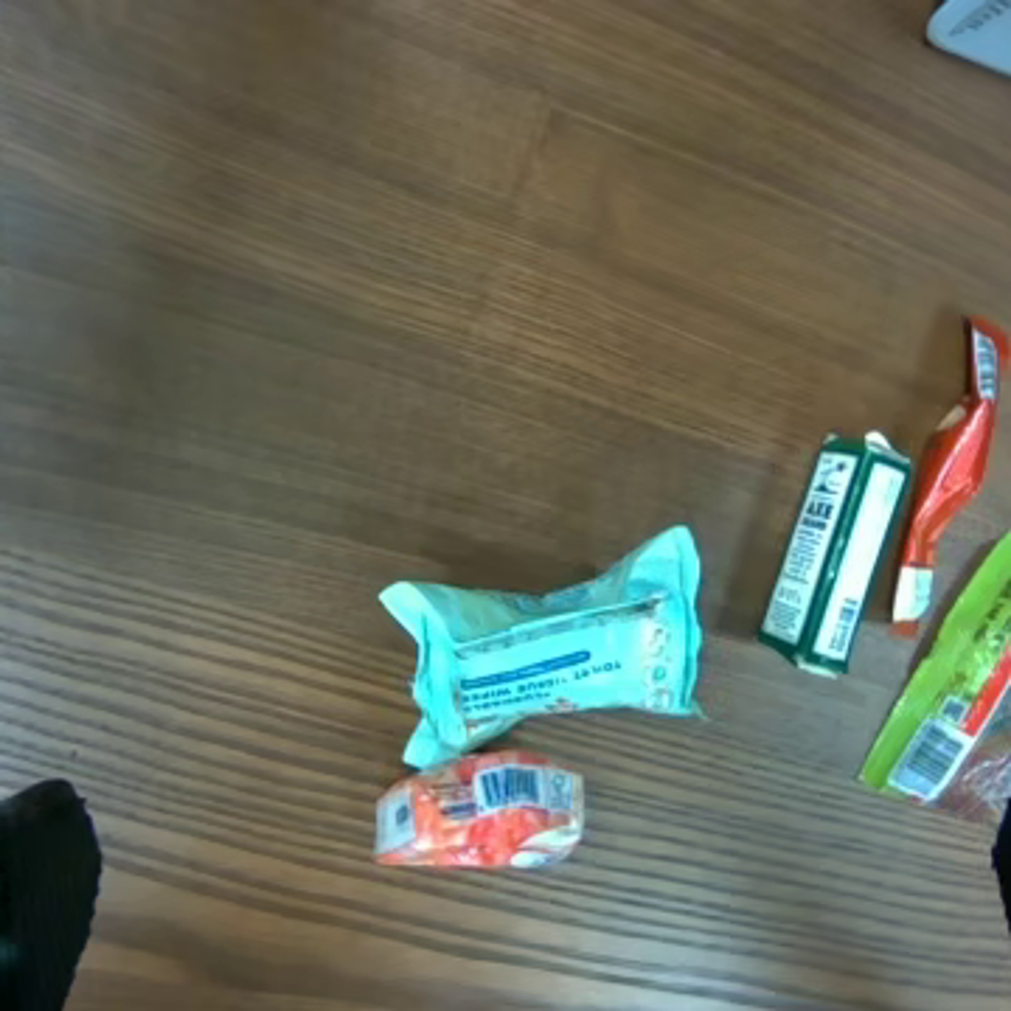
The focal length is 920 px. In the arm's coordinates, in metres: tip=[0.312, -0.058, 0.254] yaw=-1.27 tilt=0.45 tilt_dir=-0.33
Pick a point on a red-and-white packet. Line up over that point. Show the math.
Red-and-white packet: at (953, 473)
Where the gripper would land: (361, 526)
Offset right in the picture ≈ 0.252 m
Offset up in the picture ≈ 0.020 m
Picture right, in the arm's axes = (cos(yaw), sin(yaw)) = (cos(-1.27), sin(-1.27)) = (0.296, -0.955)
Picture up, in the arm's axes = (-sin(yaw), cos(yaw)) = (0.955, 0.296)
Move = offset right × picture right + offset up × picture up = 0.252 × (0.296, -0.955) + 0.020 × (0.955, 0.296) = (0.094, -0.235) m
New position = tip + move = (0.312, -0.058) + (0.094, -0.235) = (0.406, -0.293) m
Length of the move = √(0.094² + (-0.235)²) = 0.253 m
Lined up before the move (within 0.02 m)? 0.253 ≥ 0.02, so no
